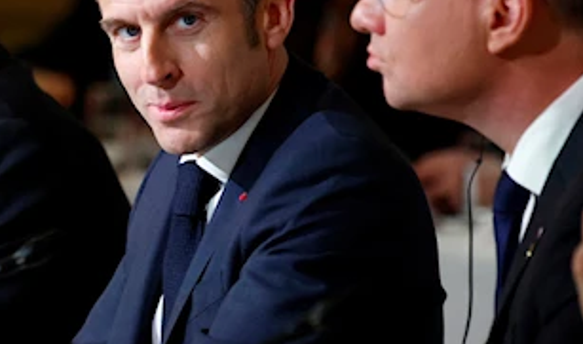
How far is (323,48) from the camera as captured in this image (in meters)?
10.3

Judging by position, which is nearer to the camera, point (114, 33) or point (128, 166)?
point (114, 33)

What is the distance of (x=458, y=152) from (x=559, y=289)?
18.2 feet

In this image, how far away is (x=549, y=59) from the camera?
4526mm

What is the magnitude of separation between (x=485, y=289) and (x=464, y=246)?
445 millimetres

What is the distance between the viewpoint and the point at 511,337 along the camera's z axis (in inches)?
148

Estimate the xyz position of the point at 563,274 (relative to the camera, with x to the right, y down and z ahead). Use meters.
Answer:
(0.29, 0.11, 3.66)

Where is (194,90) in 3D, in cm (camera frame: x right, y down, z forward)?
(-13, -11, 451)

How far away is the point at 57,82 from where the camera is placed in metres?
11.3

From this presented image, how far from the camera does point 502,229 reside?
446 centimetres

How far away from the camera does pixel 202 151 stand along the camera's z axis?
460cm

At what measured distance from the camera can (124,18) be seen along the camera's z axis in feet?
15.0

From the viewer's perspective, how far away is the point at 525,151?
14.6 ft

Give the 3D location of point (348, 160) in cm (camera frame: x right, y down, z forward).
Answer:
(7, -1, 431)

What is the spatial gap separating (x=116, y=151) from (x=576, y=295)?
678 centimetres

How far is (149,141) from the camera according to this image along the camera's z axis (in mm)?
10299

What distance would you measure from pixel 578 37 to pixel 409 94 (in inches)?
10.0

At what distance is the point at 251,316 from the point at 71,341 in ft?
4.23

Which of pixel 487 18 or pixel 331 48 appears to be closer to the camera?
pixel 487 18

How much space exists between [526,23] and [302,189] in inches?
16.4

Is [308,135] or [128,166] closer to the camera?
[308,135]
